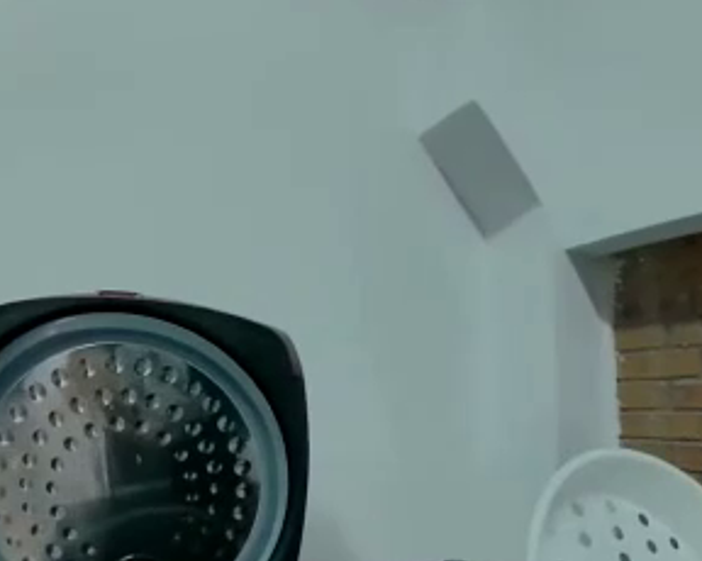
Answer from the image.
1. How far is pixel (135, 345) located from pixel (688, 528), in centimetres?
42.0
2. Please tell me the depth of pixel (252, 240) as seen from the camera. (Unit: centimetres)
50.7
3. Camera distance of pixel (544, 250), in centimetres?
59.5
